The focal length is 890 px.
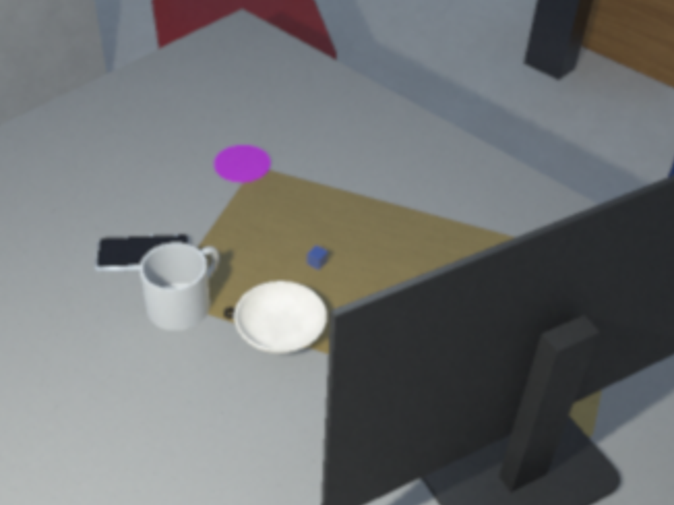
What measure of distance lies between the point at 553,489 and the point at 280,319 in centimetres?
43.0

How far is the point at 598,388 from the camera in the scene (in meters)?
1.090

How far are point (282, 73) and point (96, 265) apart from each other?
59.7cm

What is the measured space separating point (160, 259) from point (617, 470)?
2.192 feet

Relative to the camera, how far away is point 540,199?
4.896 ft

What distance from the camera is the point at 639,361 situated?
1100mm

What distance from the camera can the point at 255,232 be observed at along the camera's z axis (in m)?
1.410

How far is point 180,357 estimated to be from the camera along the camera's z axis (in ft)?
4.039

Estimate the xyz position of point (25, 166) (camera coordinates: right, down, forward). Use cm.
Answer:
(-53.3, -14.7, 150.4)

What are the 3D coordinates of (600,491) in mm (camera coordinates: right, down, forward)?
(317, 287, 1102)

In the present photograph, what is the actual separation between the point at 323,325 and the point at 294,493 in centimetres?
24.2

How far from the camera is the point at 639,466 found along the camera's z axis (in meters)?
1.141

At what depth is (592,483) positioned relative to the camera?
1110mm

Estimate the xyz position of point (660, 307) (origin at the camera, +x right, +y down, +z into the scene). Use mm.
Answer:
(364, 61, 1027)

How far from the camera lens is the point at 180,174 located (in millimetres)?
1504

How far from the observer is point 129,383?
119.5 centimetres
